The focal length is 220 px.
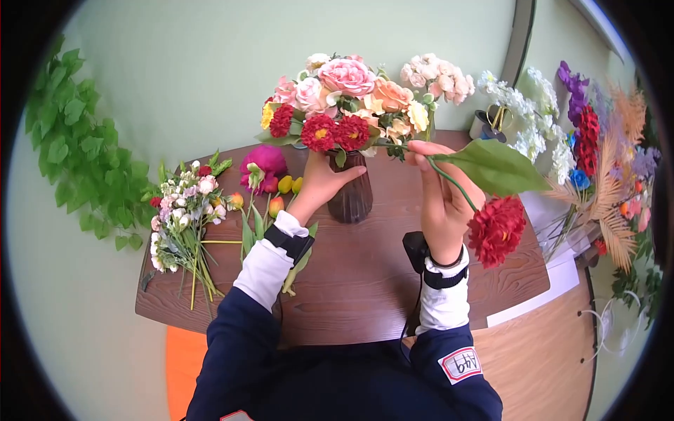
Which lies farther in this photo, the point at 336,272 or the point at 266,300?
the point at 336,272

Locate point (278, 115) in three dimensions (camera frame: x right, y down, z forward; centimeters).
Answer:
(-7.0, -11.6, 22.6)

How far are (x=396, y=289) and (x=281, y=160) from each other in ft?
1.379

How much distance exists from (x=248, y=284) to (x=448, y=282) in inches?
10.63

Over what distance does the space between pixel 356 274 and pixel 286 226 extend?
7.72 inches

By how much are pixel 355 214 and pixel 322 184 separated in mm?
146

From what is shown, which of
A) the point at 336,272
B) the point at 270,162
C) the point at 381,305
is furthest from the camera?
the point at 270,162

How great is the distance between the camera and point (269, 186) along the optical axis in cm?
52.8

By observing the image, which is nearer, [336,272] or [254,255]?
[254,255]

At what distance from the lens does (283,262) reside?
11.98 inches

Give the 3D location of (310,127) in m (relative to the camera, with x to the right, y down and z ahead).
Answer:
(-0.033, -0.100, 0.232)

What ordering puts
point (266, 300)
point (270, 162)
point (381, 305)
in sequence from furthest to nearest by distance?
point (270, 162), point (381, 305), point (266, 300)

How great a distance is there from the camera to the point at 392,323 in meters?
0.366

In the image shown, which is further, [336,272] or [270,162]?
[270,162]

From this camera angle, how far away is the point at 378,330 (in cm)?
36.2

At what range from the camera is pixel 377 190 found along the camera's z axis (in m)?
0.567

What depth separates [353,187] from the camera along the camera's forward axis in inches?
15.98

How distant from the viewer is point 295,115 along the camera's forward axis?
0.865 ft

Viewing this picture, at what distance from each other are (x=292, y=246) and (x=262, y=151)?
329 mm

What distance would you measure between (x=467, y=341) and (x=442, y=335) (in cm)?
5.0

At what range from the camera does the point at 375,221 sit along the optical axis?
0.493 metres

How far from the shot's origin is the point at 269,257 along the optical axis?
11.50 inches

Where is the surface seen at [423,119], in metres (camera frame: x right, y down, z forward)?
(0.107, -0.121, 0.239)
